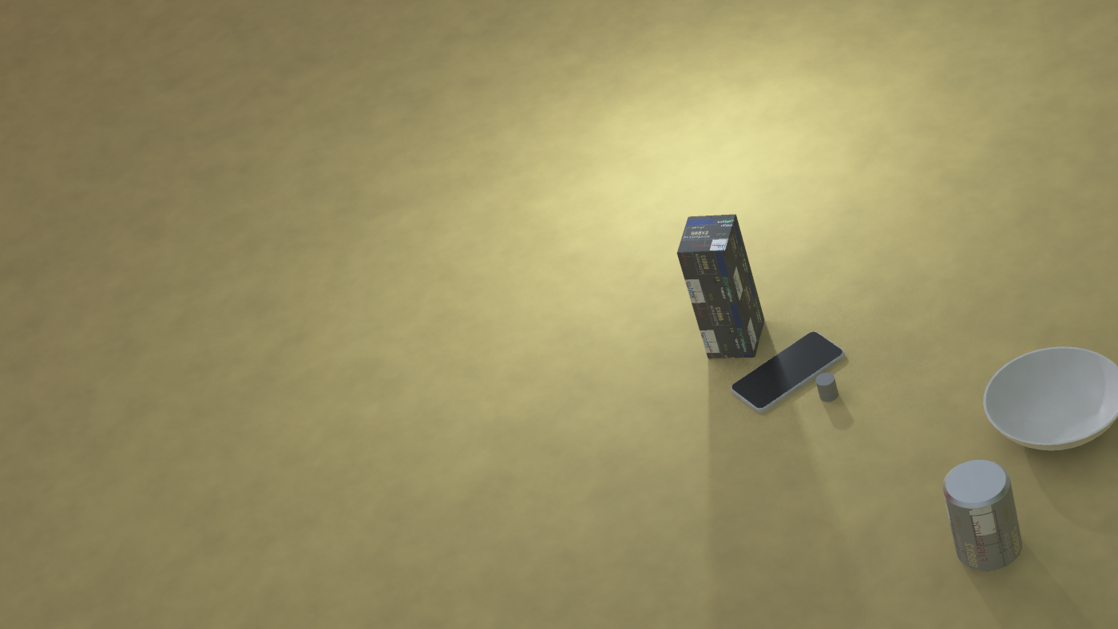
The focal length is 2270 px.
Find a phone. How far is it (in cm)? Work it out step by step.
Position in the image: (787, 372)
Opposite edges: (743, 401), (832, 341)
Apparent size = √((832 − 743)² + (401 − 341)²) = 107 px
True size ≈ 14.2 cm
Depth = focal length × true size ÷ apparent size = 2270 × 14.2 ÷ 107 = 301.3 cm
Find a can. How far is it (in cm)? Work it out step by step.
Position in the image: (982, 515)
Opposite edges: (971, 460), (993, 570)
Apparent size = √((993 − 971)² + (570 − 460)²) = 112 px
True size ≈ 12.6 cm
Depth = focal length × true size ÷ apparent size = 2270 × 12.6 ÷ 112 = 255.4 cm
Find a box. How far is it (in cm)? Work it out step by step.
Position in the image: (721, 286)
Opposite edges: (701, 216), (740, 357)
Apparent size = √((740 − 701)² + (357 − 216)²) = 146 px
True size ≈ 19.4 cm
Depth = focal length × true size ÷ apparent size = 2270 × 19.4 ÷ 146 = 301.6 cm
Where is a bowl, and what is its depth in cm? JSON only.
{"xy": [1053, 397], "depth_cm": 271.0}
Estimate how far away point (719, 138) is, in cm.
329.2
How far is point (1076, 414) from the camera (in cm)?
267.9
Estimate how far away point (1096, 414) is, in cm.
267.0
